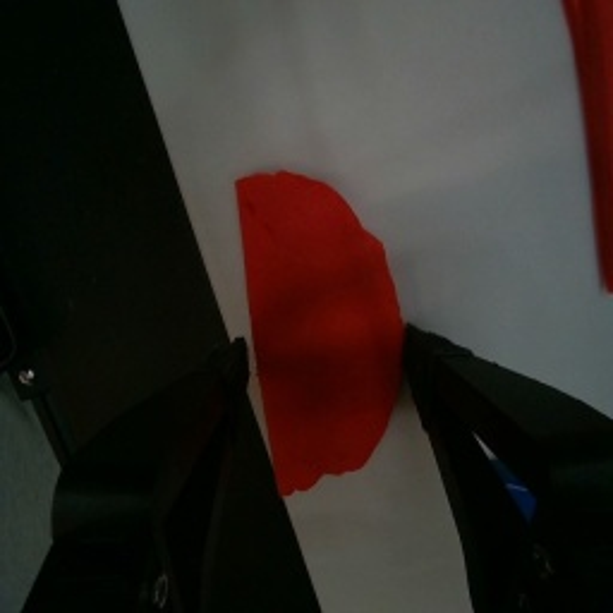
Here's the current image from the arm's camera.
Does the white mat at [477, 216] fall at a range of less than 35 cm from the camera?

yes

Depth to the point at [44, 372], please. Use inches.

It's about 7.4 in away.

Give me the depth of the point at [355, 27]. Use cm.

I'd say 13.8 cm.

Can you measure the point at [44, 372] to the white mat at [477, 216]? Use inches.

Approximately 8.3 in.

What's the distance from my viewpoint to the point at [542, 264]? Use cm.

Around 14.3 cm.

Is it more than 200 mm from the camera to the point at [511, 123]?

no

